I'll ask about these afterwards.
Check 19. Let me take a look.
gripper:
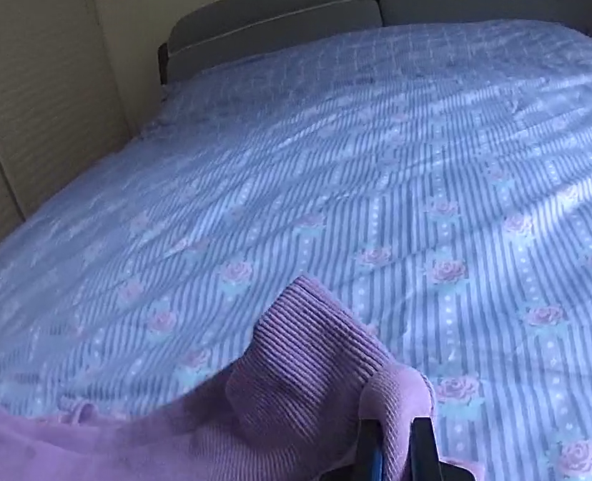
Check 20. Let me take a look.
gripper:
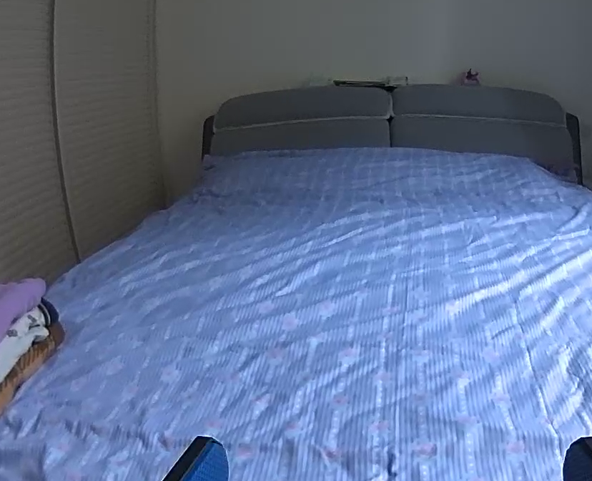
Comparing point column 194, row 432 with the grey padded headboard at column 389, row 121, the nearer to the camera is point column 194, row 432.
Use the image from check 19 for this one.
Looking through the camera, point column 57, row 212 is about 80 cm away.
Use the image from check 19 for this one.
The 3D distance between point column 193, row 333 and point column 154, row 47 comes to 212 cm.
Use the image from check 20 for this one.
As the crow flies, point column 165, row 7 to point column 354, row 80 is 128 cm.
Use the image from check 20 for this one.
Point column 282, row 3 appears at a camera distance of 224 cm.
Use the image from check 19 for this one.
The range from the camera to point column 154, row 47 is 201 cm.
